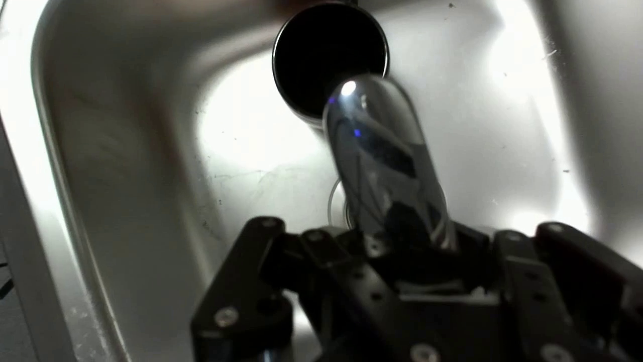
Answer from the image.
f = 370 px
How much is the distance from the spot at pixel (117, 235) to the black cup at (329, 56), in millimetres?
208
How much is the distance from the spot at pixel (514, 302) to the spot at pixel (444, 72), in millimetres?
323
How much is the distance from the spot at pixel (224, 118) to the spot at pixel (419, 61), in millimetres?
206
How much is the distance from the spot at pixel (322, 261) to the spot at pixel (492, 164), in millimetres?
315
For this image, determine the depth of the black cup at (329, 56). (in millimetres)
279
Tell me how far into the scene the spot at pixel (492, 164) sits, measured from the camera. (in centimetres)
37.1
